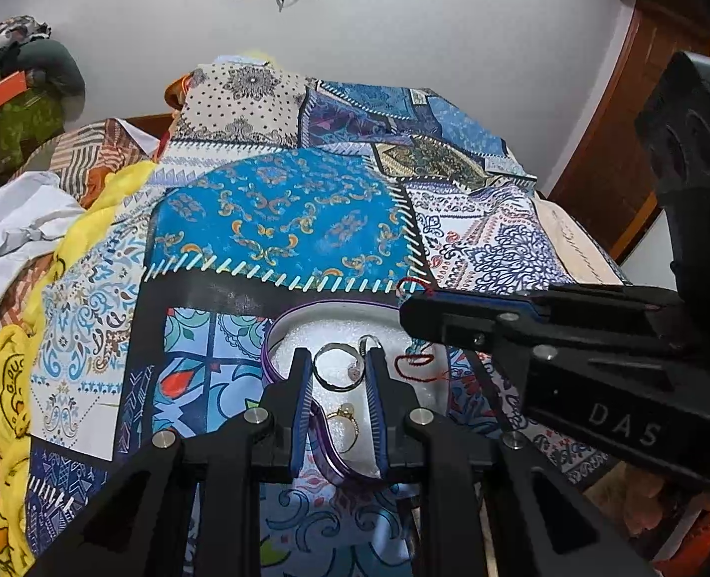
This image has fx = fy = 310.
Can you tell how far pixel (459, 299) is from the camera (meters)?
0.115 m.
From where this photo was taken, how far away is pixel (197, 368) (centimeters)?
14.5 cm.
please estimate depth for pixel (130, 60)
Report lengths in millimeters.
783 mm.
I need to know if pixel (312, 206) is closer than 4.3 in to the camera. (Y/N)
N.
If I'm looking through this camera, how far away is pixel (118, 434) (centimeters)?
11.9 cm.
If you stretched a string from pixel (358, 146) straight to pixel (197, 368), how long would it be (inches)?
15.0 in.
